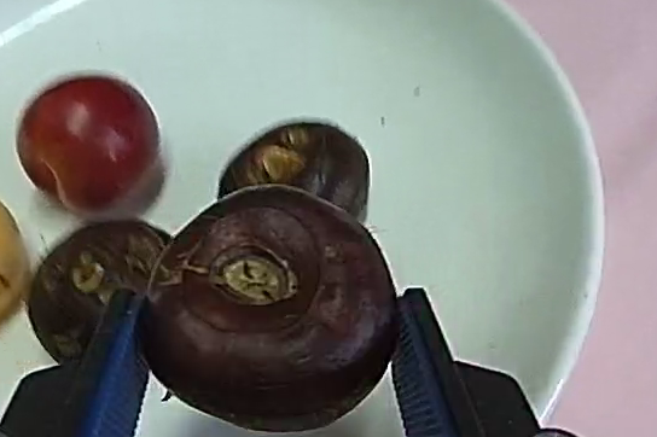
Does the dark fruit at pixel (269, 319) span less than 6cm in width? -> Yes.
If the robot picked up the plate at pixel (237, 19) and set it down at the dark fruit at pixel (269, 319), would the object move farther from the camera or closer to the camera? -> Closer.
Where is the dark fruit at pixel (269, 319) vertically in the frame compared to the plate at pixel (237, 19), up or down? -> Down.
